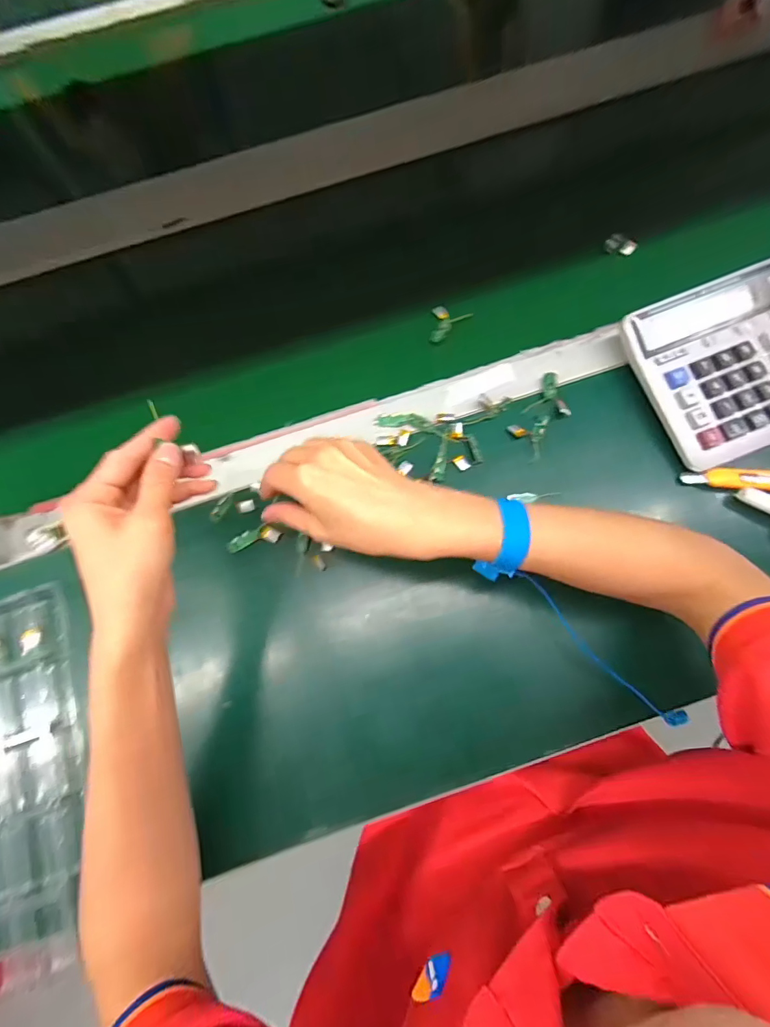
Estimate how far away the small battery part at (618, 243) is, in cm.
48.2
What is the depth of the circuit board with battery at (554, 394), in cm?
42.6
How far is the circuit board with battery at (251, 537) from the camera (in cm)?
40.6
